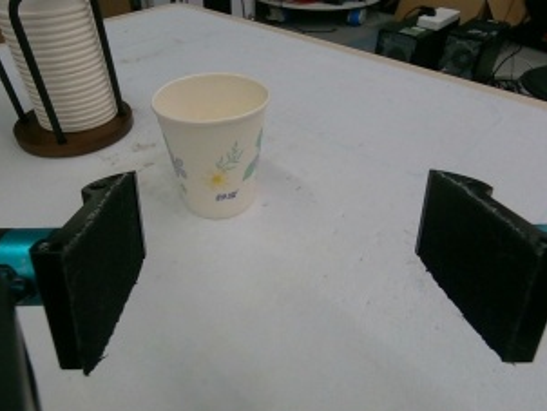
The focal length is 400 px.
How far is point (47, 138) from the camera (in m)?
0.347
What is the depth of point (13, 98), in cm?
35.1
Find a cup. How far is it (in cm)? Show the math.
Position in the image: (209, 105)
Edge pixels: (194, 212), (214, 72)
Apparent size = √((214 - 194)² + (212 - 72)²) = 141 px
Real size ≈ 9.6 cm
Distance = focal length × real size / apparent size = 400 × 9.6 / 141 = 27.2 cm
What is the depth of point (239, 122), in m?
0.227
